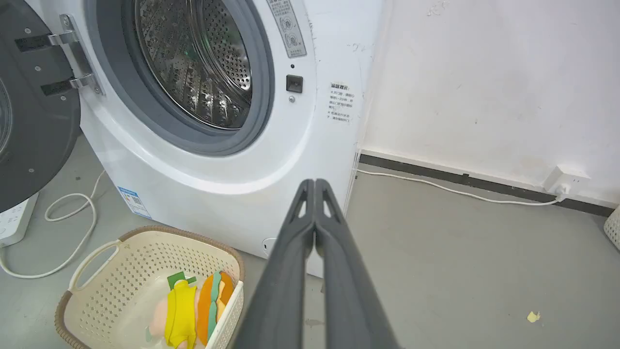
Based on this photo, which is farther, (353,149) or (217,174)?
(217,174)

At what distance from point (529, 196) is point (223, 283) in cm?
102.9

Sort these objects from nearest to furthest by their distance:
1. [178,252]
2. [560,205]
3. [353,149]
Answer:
1. [353,149]
2. [178,252]
3. [560,205]

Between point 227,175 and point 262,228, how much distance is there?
0.137m

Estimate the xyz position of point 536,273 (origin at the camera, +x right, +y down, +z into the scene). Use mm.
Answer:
(635, 279, 629)

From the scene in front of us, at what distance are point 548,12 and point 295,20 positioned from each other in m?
0.703

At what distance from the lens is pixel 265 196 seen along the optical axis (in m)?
0.451

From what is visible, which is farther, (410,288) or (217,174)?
(410,288)

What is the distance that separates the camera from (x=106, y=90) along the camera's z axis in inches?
17.73

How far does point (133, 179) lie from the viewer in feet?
1.906

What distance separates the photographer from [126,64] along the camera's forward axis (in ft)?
1.427

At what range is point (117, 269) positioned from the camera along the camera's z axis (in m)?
0.502

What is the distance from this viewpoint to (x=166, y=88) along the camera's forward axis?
1.715 ft

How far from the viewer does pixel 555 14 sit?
543 millimetres

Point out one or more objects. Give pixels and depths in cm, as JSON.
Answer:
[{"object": "black skirting", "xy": [484, 184], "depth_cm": 84.3}, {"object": "wall plug", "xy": [564, 180], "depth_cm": 74.3}]

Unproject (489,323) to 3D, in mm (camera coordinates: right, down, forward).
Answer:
(426, 354, 535)

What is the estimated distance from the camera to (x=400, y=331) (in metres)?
0.517

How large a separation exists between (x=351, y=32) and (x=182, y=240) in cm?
52.0
